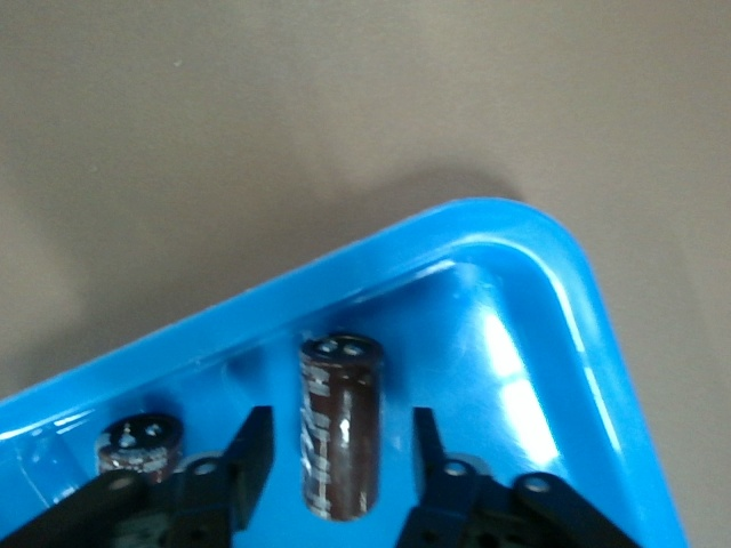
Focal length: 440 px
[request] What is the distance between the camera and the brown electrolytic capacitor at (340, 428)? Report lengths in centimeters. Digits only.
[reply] 15.1
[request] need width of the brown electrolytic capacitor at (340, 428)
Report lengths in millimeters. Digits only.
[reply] 27
